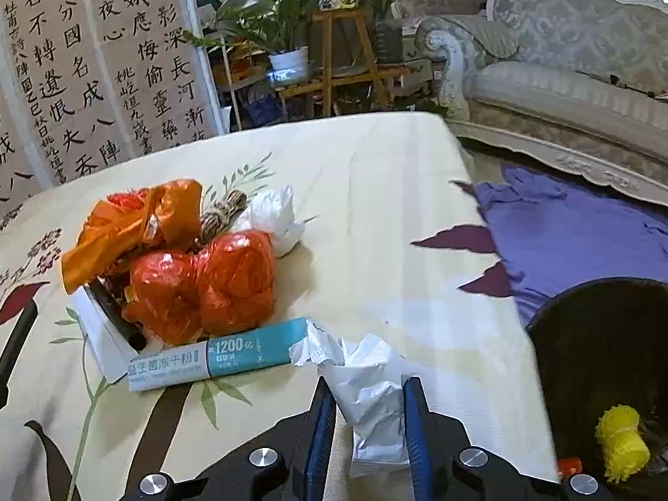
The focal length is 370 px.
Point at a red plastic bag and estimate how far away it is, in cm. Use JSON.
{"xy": [236, 266], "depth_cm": 15.7}
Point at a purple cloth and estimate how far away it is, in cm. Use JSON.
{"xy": [557, 233], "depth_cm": 119.0}
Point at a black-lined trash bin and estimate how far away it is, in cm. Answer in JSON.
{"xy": [650, 346], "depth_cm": 27.7}
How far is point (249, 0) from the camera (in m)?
1.027
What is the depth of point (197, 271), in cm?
15.9
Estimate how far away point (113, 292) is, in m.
0.180
